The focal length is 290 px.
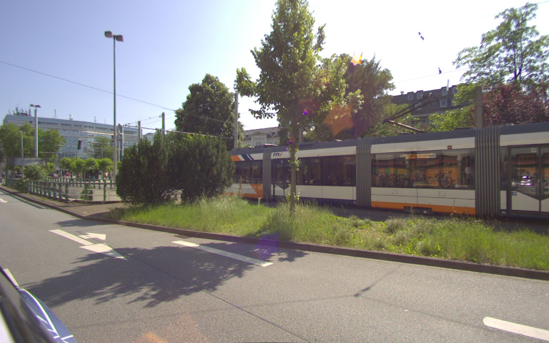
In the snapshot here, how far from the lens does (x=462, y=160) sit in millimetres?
10349

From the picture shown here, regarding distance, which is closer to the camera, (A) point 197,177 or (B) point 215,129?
(A) point 197,177

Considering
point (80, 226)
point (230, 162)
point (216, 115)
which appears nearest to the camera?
point (80, 226)

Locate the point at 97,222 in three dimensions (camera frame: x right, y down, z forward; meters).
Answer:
(-5.80, 1.70, 9.59)

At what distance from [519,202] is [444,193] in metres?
2.12

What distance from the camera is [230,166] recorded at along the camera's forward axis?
12.9 meters

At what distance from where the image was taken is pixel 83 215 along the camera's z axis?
1082cm

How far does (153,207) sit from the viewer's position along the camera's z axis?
10.7m

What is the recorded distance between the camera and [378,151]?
12.4 m

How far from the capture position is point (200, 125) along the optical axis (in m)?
37.6

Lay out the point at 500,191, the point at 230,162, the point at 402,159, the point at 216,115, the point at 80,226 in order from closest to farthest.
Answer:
the point at 80,226
the point at 500,191
the point at 402,159
the point at 230,162
the point at 216,115

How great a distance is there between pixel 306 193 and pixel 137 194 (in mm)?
8064

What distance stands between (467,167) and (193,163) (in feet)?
34.6

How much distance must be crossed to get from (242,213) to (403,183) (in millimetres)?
7325

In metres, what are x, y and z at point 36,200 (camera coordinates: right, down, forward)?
(-15.21, 1.88, 18.56)

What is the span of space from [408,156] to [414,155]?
24 cm

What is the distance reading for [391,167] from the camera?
551 inches

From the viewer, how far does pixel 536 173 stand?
1065 cm

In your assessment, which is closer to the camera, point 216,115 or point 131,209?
point 131,209

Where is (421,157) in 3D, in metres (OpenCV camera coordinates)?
(5.96, -0.52, 11.24)

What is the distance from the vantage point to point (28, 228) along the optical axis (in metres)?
8.42

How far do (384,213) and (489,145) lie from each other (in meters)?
4.22

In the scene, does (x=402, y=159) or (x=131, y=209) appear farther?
(x=402, y=159)
